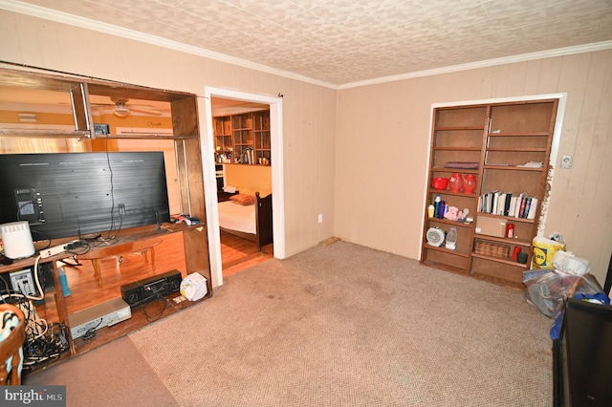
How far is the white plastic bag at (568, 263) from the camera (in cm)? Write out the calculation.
Edge pixels: (552, 257), (590, 270)
True size ≈ 37.0 cm
Apparent size = sqrt((590 - 552)^2 + (270 - 257)^2) = 40 px
Focal length ≈ 270 px
Depth = focal length * true size / apparent size = 270 * 37.0 / 40 = 249.8 cm
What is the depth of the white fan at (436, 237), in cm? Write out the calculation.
Edge pixels: (435, 227), (435, 247)
True size ≈ 26.6 cm
Apparent size = 247 - 227 = 20 px
Depth = focal length * true size / apparent size = 270 * 26.6 / 20 = 359.1 cm
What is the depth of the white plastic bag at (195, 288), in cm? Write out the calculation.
Edge pixels: (194, 272), (194, 301)
True size ≈ 30.0 cm
Apparent size = 301 - 272 = 29 px
Depth = focal length * true size / apparent size = 270 * 30.0 / 29 = 279.3 cm
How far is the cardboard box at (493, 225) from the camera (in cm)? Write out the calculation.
Edge pixels: (476, 224), (506, 229)
True size ≈ 36.9 cm
Apparent size = sqrt((506 - 476)^2 + (229 - 224)^2) = 30 px
Depth = focal length * true size / apparent size = 270 * 36.9 / 30 = 332.1 cm
